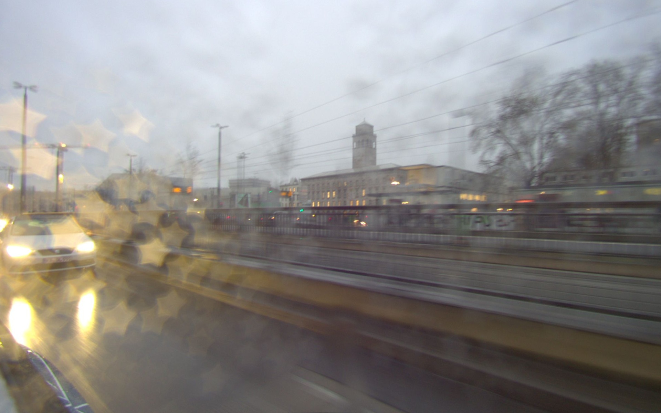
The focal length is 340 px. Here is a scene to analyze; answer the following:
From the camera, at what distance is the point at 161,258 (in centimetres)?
856

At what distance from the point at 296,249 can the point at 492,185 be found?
55.3 metres

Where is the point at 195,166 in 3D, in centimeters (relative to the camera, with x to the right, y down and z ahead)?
(-893, -260, 2352)

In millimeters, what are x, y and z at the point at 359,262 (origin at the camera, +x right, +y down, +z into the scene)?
(1141, 1853, 11512)

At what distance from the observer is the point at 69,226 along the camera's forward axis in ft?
31.2

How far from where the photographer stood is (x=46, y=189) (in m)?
8.61

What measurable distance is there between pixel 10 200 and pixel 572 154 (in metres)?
41.6

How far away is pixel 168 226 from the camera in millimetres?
8765

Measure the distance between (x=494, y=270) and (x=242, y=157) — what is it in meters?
17.0

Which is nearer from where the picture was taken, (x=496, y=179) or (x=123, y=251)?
(x=123, y=251)

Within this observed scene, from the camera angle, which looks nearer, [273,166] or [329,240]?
[329,240]

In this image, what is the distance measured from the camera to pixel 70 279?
28.3 feet

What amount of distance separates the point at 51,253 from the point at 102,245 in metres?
3.79

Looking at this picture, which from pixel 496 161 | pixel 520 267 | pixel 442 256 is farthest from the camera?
pixel 496 161

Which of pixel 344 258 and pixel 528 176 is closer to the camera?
pixel 344 258

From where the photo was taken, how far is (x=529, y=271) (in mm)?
8065

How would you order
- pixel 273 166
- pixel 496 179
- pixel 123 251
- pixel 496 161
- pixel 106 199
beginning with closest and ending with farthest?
pixel 123 251, pixel 273 166, pixel 106 199, pixel 496 179, pixel 496 161

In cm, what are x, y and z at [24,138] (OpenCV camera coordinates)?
(-3219, -696, 3679)

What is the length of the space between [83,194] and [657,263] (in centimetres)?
1392

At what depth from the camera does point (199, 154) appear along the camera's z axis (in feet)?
77.1

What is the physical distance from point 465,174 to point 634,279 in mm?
48666

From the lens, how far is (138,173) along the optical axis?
30.6m

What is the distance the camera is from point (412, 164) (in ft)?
158
